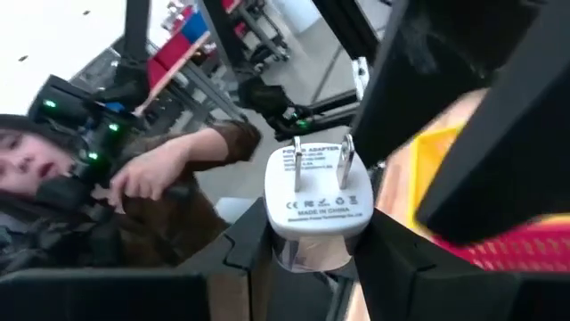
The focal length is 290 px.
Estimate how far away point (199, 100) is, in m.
3.470
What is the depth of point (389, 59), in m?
0.090
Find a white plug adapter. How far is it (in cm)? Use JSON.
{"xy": [319, 197], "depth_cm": 7.9}
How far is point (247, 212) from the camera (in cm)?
9.2
